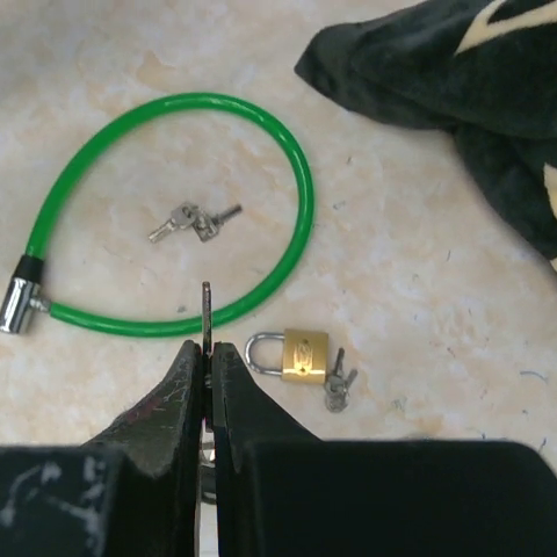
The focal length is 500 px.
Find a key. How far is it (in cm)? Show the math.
Location: (185, 215)
Edge pixels: (150, 241), (196, 208)
Size in pixels = √((196 - 150)² + (241 - 208)²) = 57 px
Actual size ≈ 4.4 cm
Distance from the camera = focal length · actual size / size in pixels = 500 · 4.4 / 57 = 38.6 cm
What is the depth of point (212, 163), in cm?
39.8
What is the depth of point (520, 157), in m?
0.338
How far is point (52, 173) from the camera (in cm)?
40.0
